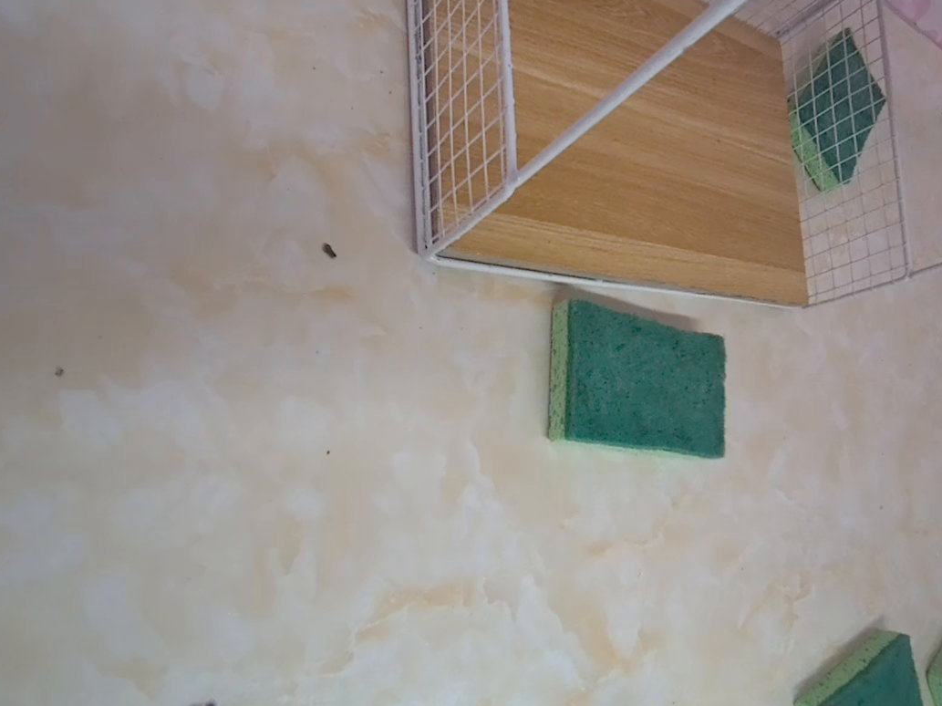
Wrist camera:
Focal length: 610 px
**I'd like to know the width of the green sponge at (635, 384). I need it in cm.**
6.8

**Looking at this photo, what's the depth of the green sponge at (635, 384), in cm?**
32.8

